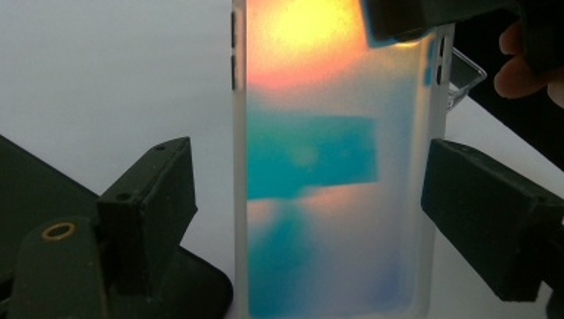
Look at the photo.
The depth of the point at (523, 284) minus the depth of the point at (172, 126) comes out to -15.4 cm.
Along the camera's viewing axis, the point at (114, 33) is 26.2 cm out.
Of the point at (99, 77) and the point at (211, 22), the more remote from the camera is the point at (211, 22).
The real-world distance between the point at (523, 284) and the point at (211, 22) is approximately 33.2 cm.
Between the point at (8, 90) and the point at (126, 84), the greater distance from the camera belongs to the point at (126, 84).
